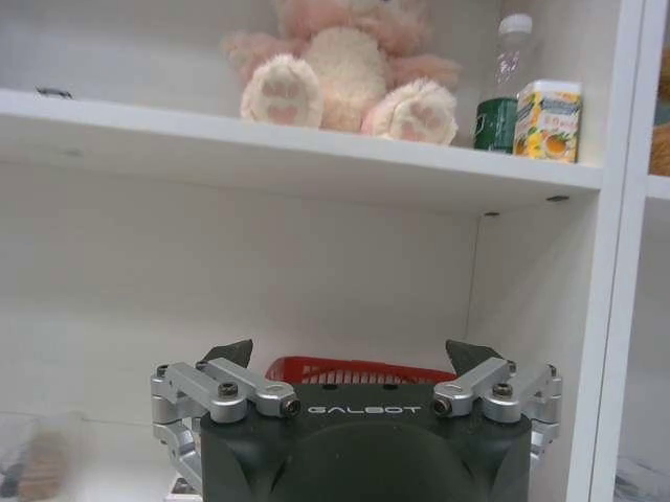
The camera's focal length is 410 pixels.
what is distance of the pink plush toy seen at x=351, y=63 to the camera
[centimeters] Round it. Write numbers in words. -> Forty-one centimetres.
I want to know how far the pink plush toy seen at x=351, y=63 is from the spot at x=64, y=105. [centimeters] Round it. Write numbers in words. -> Twenty-six centimetres.
Is the spot at x=61, y=185 in excess of 75 centimetres from the lens? -> No.
